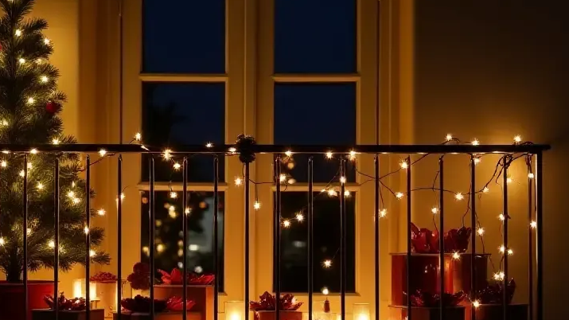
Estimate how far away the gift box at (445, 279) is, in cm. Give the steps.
Endpoints: (391, 279), (487, 279)
Physical span ≈ 37.5 cm
Span in pixels = 487 - 391 = 96 px
Focal length ≈ 1100 px
Distance = focal length × physical span / span in pixels = 1100 × 37.5 / 96 = 429.7 cm
